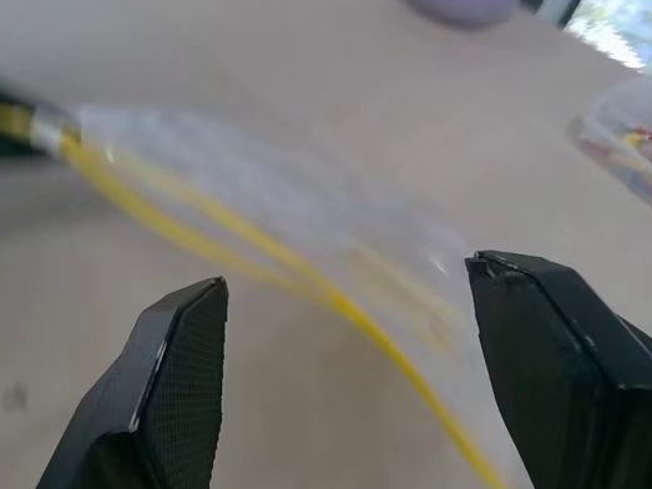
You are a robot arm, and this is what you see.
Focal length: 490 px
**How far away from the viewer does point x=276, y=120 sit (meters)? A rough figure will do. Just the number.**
0.31

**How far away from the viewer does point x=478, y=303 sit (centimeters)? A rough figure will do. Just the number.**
10

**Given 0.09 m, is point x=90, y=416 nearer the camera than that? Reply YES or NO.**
YES

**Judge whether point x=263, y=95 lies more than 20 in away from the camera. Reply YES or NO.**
NO

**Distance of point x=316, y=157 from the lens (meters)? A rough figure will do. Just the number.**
0.30

